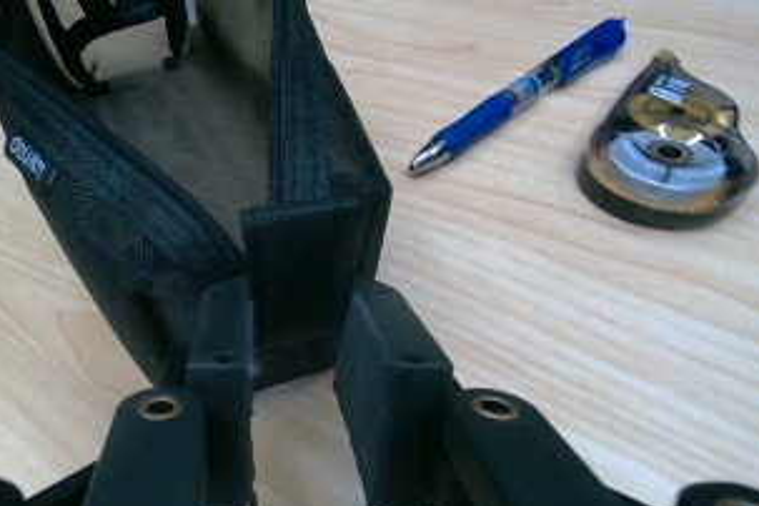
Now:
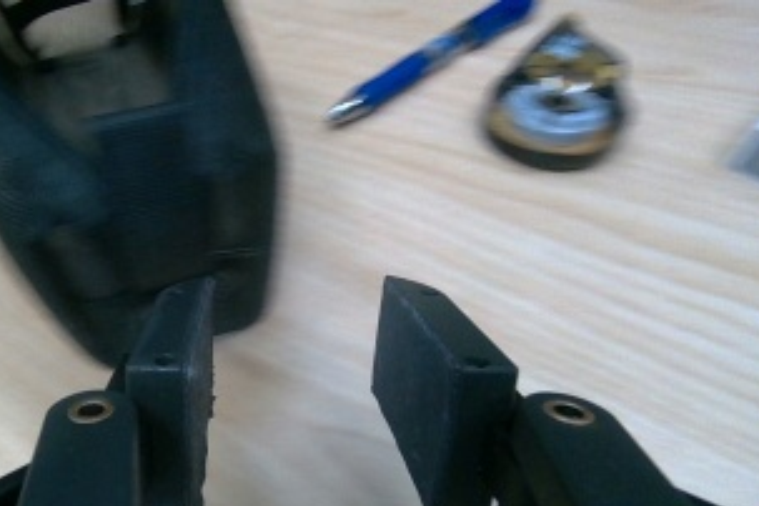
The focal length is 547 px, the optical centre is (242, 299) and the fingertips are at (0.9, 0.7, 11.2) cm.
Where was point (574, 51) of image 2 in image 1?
[681, 94]
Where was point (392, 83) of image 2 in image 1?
[477, 127]
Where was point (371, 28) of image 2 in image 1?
[441, 64]
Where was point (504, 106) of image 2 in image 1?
[608, 156]
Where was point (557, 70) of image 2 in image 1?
[664, 117]
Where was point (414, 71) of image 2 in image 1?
[502, 114]
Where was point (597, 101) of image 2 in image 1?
[716, 153]
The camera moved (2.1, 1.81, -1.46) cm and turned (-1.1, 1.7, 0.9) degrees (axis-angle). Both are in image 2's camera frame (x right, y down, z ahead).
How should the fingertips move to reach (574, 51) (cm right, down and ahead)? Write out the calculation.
Same point in image 1: (681, 94)
Lens distortion: small
Corrected for the turn = (681, 94) rotated by (1.1, -1.7, -0.9) degrees = (655, 80)
Parallax in x = 655 - 574 = 81 px
Pixels from centre = 655 - 242 = 413 px
Depth = (focal length * move right - pixels from centre * move ahead) / parallax = (547 * 2.1 - 413 * (-1.46)) / 81 = (1148.7 - (-602.98)) / 81 = 1751.68 / 81 = 21.6 cm
Right of the camera: about 13.3 cm
Down from the camera: about -9.9 cm
Offset = (right, down, depth) - fingertips = (13.3, -9.9, 21.6) - (0.9, 0.7, 11.2) = (12.4, -10.6, 10.4) cm
Between the fingers? no
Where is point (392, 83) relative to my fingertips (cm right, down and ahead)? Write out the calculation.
Same point in image 1: (477, 127)
Lens distortion: small
Corrected for the turn = (477, 127) rotated by (1.1, -1.7, -0.9) degrees = (457, 114)
Parallax in x = 457 - 392 = 65 px
Pixels from centre = 457 - 242 = 215 px
Depth = (focal length * move right - pixels from centre * move ahead) / parallax = (547 * 2.1 - 215 * (-1.46)) / 65 = (1148.7 - (-313.9)) / 65 = 1462.6 / 65 = 22.5 cm
Right of the camera = (x - centre x) * depth / focal length = (392 - 242) * 22.5 / 547 = 6.2 cm
Down from the camera = (y - centre y) * depth / focal length = (83 - 299) * 22.5 / 547 = -8.9 cm
Offset = (right, down, depth) - fingertips = (6.2, -8.9, 22.5) - (0.9, 0.7, 11.2) = (5.3, -9.6, 11.3) cm
Between the fingers? no
